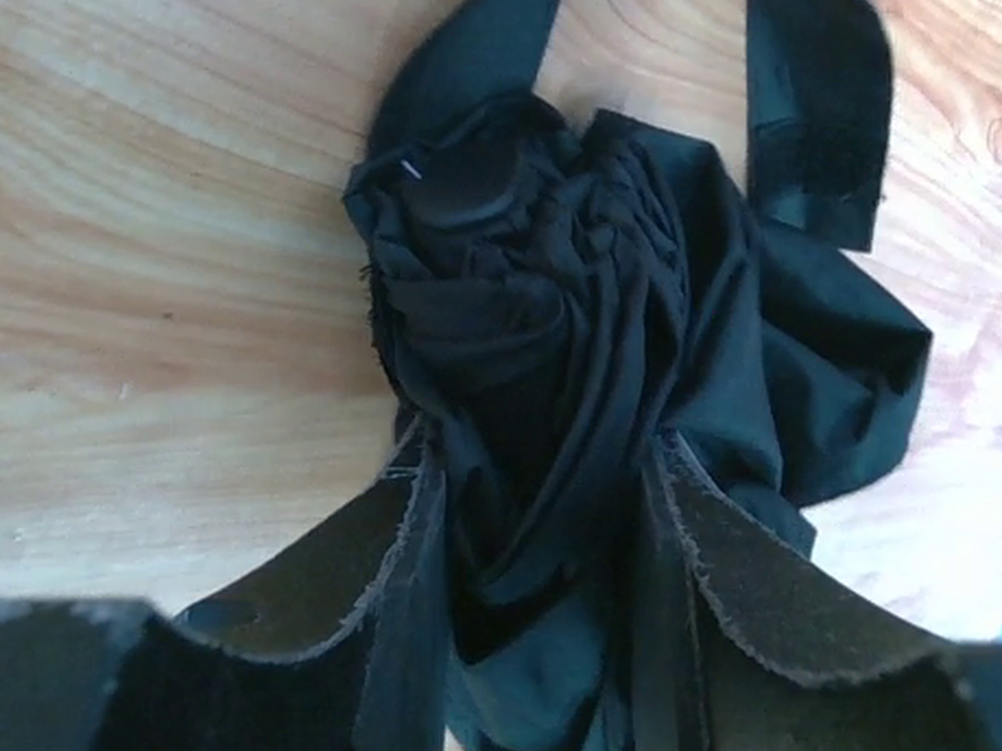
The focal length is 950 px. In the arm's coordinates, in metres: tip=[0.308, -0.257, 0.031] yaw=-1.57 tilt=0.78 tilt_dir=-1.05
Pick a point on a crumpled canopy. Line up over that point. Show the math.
Crumpled canopy: pixel (573, 289)
Where the gripper would land: (443, 354)
Gap right in the picture ≈ 0.000 m
Gap up in the picture ≈ 0.028 m
Picture right, in the arm's axes = (cos(yaw), sin(yaw)) = (cos(-1.57), sin(-1.57)) = (0.001, -1.000)
Picture up, in the arm's axes = (-sin(yaw), cos(yaw)) = (1.000, 0.001)
Move = gap right × picture right + gap up × picture up = 0.000 × (0.001, -1.000) + 0.028 × (1.000, 0.001) = (0.028, 0.000) m
Target = tip + move = (0.308, -0.257) + (0.028, 0.000) = (0.336, -0.257) m
Distance to move = √(0.028² + 0.000²) = 0.028 m
Lined up before the move (within 0.02 m)? 0.028 ≥ 0.02, so no
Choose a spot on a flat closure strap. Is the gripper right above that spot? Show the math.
Flat closure strap: pixel (802, 49)
Where the gripper would land: (443, 354)
Gap right in the picture ≈ 0.084 m
Gap up in the picture ≈ 0.042 m
Picture right, in the arm's axes = (cos(yaw), sin(yaw)) = (cos(-1.57), sin(-1.57)) = (0.001, -1.000)
Picture up, in the arm's axes = (-sin(yaw), cos(yaw)) = (1.000, 0.001)
Move = gap right × picture right + gap up × picture up = 0.084 × (0.001, -1.000) + 0.042 × (1.000, 0.001) = (0.042, -0.084) m
Target = tip + move = (0.308, -0.257) + (0.042, -0.084) = (0.350, -0.341) m
Distance to move = √(0.042² + (-0.084)²) = 0.094 m
Lined up (within 0.02 m)? 0.094 ≥ 0.02, so no
